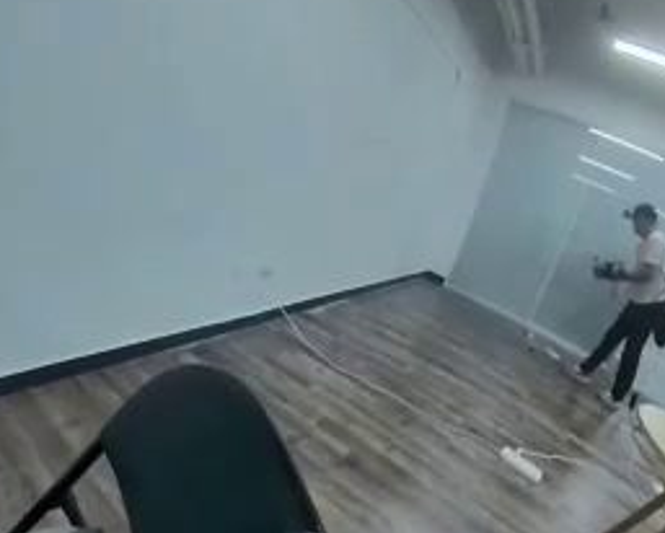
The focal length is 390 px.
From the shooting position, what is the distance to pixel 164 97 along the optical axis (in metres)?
1.215

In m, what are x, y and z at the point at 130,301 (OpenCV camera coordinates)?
(-0.769, 0.120, 1.370)

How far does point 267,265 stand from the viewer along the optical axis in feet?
6.843

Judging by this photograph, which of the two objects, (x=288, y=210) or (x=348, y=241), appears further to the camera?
(x=348, y=241)

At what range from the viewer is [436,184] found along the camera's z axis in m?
3.947

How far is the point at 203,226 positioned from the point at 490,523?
1.663 meters

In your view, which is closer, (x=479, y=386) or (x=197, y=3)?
(x=197, y=3)

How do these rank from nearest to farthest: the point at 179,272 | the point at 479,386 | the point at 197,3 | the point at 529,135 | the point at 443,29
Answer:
the point at 197,3 < the point at 179,272 < the point at 479,386 < the point at 443,29 < the point at 529,135

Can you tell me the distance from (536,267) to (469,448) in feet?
10.574

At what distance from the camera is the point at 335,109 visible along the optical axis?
2.109 meters

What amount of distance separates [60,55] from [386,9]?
6.292 feet

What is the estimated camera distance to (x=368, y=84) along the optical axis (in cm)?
231.0

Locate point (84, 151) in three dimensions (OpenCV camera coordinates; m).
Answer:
(-0.720, -0.385, 1.025)

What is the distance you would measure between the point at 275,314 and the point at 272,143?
101.6 cm

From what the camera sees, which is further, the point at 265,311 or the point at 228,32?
the point at 265,311

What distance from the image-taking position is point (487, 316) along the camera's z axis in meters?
4.386

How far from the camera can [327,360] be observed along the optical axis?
2102 mm

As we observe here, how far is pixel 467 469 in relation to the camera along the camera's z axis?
1.664 metres

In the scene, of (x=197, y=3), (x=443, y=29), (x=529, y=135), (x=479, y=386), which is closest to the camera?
(x=197, y=3)

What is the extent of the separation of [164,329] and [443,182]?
3344 mm

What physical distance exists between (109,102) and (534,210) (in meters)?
4.492

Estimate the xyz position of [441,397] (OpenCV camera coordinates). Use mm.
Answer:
(637, 708, 2217)

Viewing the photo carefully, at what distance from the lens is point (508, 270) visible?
467.2 centimetres
